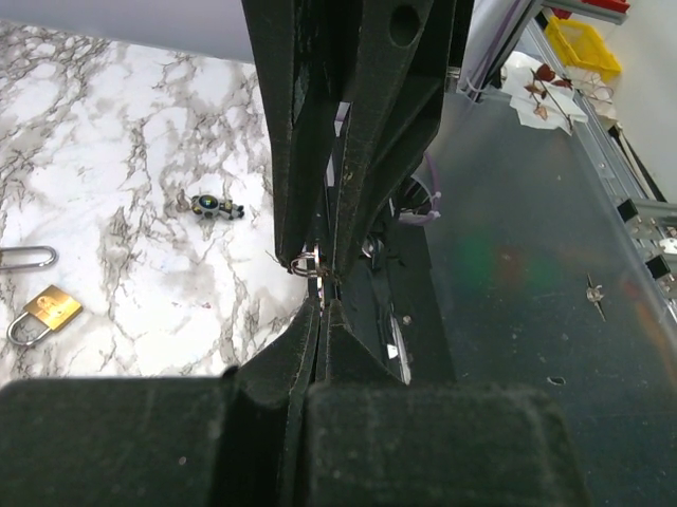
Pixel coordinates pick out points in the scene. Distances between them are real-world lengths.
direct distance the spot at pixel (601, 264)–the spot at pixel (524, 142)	10 inches
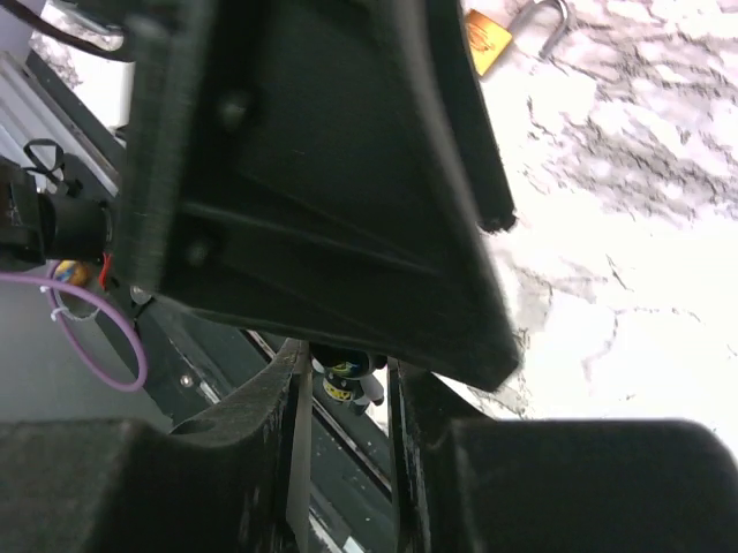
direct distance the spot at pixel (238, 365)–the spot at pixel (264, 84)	14 inches
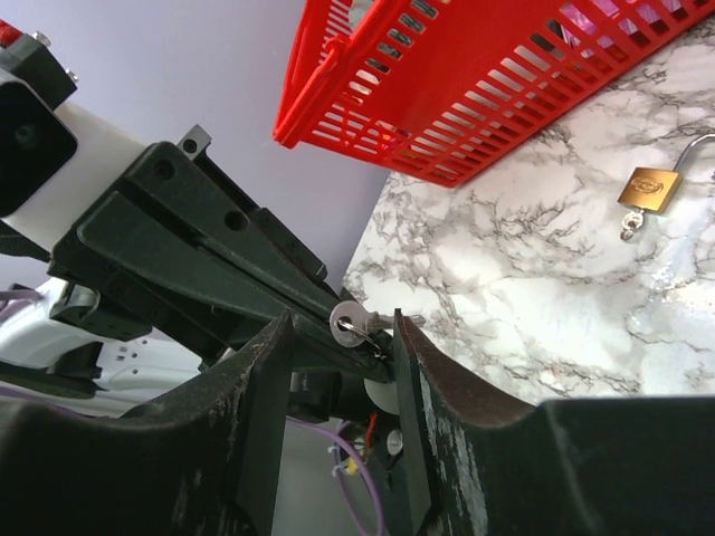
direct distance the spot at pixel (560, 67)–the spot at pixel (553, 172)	4 inches
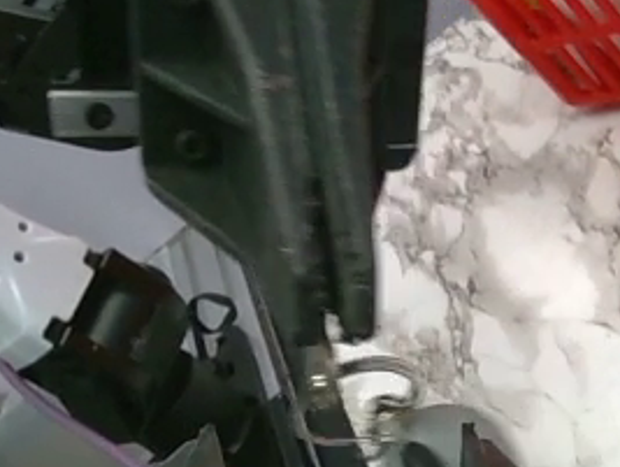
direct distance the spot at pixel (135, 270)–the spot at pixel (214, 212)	14 inches
